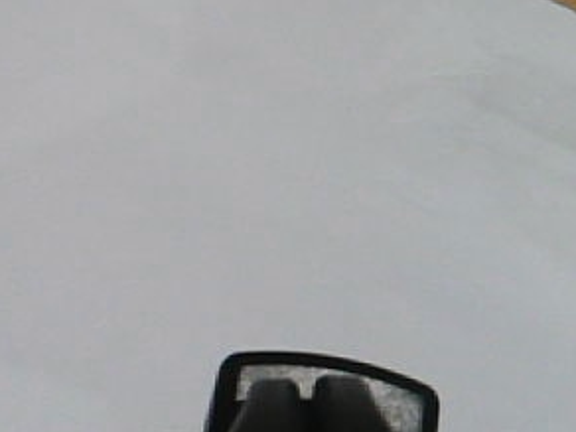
lens-to-spot at pixel (214,91) distance	23.6 centimetres
lens-to-spot at pixel (365,24) distance	25.3 centimetres
lens-to-spot at pixel (162,166) distance	22.4 centimetres
lens-to-spot at pixel (143,328) distance	20.8 centimetres
lens-to-spot at pixel (466,251) distance	22.8 centimetres
